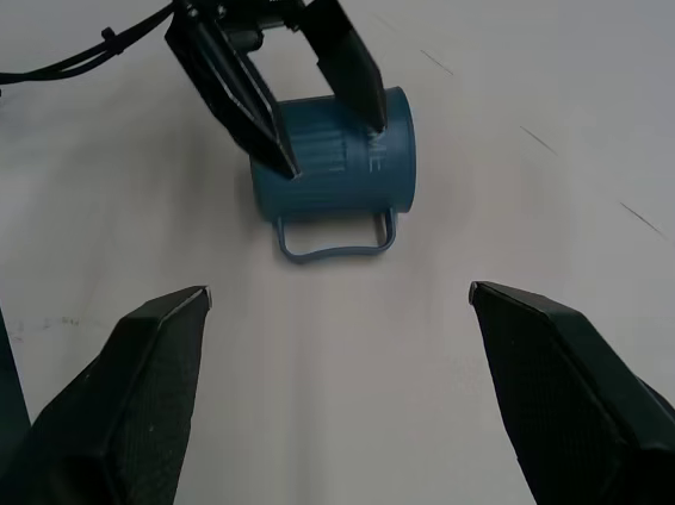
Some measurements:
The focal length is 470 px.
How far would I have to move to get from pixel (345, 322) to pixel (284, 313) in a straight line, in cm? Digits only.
3.4
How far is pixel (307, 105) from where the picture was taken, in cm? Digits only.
25.7
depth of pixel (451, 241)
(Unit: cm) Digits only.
29.0
